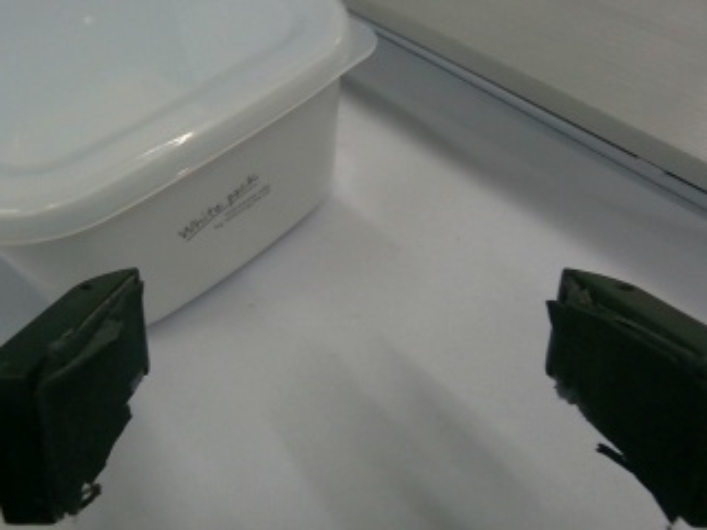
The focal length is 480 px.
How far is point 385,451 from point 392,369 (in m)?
0.023

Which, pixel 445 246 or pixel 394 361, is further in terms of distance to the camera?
pixel 445 246

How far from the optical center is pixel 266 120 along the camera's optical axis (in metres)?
0.113

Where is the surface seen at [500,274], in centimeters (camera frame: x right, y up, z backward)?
(4.7, -0.3, -16.2)

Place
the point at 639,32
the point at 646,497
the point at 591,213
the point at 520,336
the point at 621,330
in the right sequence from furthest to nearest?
the point at 639,32, the point at 591,213, the point at 520,336, the point at 646,497, the point at 621,330

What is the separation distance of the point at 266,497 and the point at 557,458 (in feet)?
0.253

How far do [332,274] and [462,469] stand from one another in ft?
0.226

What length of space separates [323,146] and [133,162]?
0.066 meters

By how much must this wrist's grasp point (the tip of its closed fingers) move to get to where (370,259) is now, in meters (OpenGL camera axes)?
(0.008, 0.008, -0.051)

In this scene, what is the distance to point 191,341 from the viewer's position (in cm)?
14.5

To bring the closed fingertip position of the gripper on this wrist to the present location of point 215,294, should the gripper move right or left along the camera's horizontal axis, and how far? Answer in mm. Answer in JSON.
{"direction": "left", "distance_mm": 43}

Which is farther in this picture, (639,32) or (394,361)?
(639,32)

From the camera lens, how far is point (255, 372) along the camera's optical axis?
0.460 ft

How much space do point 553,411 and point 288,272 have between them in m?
0.088

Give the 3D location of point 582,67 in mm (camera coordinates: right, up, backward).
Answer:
(89, 77, -196)

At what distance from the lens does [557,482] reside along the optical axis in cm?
12.9

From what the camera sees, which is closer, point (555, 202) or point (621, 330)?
point (621, 330)

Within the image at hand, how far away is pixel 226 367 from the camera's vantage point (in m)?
0.140

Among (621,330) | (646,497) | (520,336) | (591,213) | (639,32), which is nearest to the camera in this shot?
(621,330)

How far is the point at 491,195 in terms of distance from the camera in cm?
18.1

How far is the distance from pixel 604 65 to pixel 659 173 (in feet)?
0.163

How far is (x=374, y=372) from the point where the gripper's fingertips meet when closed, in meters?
0.039

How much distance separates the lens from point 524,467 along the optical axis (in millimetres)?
130

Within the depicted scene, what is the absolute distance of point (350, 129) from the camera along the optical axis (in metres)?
0.198

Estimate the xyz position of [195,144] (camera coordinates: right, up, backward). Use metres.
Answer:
(-0.035, 0.027, -0.103)

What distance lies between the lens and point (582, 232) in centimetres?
17.3

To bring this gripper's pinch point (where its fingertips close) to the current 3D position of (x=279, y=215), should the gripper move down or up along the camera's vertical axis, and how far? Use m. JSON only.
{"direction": "up", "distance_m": 0.022}
